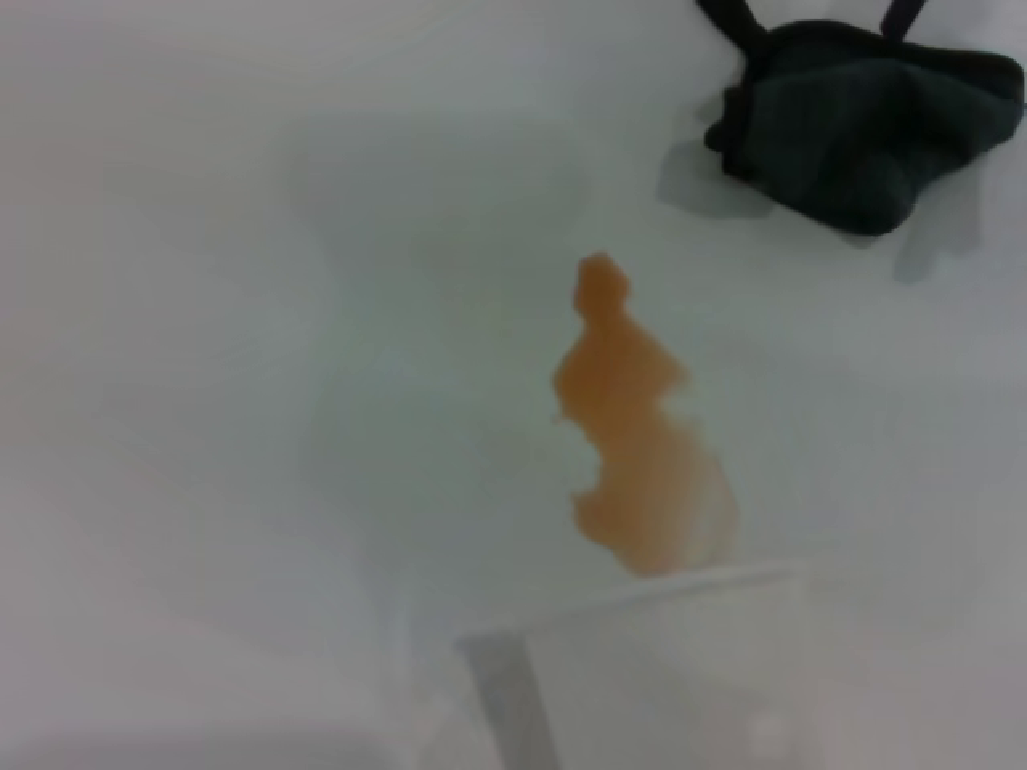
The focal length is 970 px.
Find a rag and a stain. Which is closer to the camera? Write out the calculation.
Rag: at (860, 137), depth ≈ 34.2 cm
Stain: at (633, 425), depth ≈ 30.5 cm
Comparison: 30.5 < 34.2
Answer: stain
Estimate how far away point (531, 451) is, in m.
0.297
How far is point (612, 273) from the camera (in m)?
0.330
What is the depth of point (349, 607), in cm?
26.9
